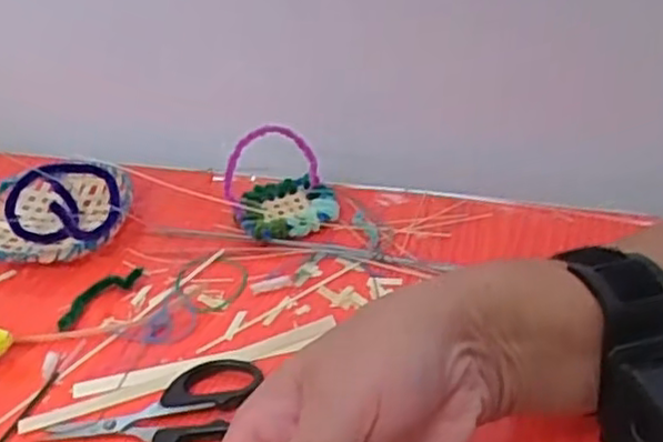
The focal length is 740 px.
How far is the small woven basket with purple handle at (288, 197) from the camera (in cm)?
48.3
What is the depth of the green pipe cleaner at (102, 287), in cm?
45.3
